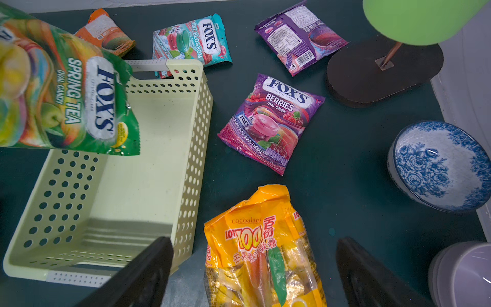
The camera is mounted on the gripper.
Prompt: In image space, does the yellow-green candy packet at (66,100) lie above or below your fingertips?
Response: Above.

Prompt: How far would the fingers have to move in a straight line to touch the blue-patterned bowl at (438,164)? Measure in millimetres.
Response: 335 mm.

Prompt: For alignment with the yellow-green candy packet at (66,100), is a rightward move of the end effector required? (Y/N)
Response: N.

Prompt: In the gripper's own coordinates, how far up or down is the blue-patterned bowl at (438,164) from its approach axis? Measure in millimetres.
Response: Down by 49 mm.

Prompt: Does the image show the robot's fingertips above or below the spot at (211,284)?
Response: Above.

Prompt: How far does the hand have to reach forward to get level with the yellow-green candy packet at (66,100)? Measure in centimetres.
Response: 11.8 cm.

